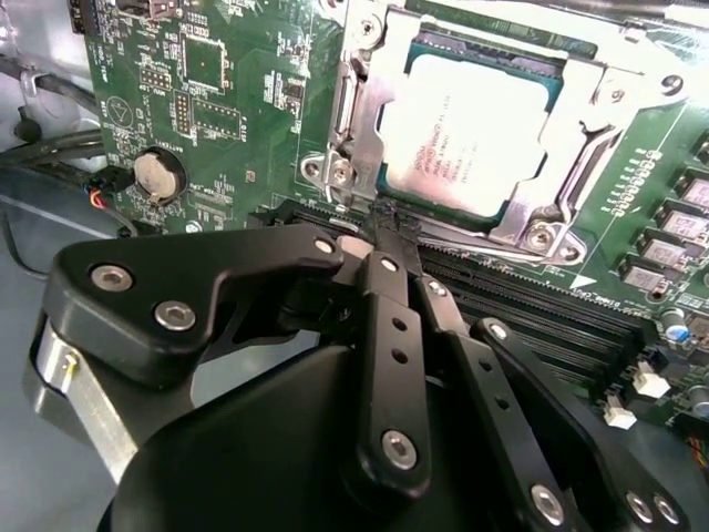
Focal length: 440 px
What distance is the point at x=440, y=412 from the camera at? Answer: Relative to the camera, the point at x=440, y=412 sits at a depth of 3.4 in.
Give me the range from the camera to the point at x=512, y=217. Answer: The camera's distance to the point at x=512, y=217 comes out to 5.5 in.
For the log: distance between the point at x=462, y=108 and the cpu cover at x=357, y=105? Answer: In the real scene, the point at x=462, y=108 and the cpu cover at x=357, y=105 are separated by 1.3 in, point to point.
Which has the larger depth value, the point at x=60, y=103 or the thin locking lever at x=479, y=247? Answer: In terms of distance to the camera, between the point at x=60, y=103 and the thin locking lever at x=479, y=247 the larger belongs to the point at x=60, y=103.
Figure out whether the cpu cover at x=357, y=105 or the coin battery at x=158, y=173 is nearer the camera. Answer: Between the coin battery at x=158, y=173 and the cpu cover at x=357, y=105, the one closer to the camera is the cpu cover.
